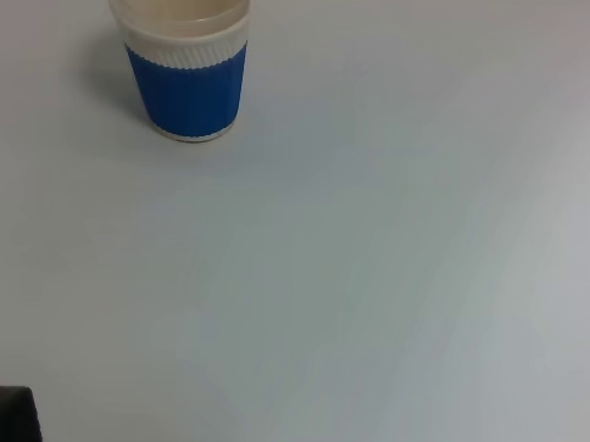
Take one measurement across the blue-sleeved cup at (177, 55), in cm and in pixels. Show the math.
True span ~ 5.2 cm
Edges: (128, 55), (245, 55)
Apparent span = 245 - 128 = 117 px
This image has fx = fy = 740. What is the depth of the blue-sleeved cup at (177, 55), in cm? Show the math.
Distance from the camera = focal length * true span / apparent span = 740 * 5.2 / 117 = 32.9 cm
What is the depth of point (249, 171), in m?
0.368
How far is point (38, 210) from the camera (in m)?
0.337
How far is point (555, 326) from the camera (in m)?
0.332
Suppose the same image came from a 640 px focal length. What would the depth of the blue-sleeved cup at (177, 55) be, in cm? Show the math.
Distance from the camera = focal length * true span / apparent span = 640 * 5.2 / 117 = 28.4 cm
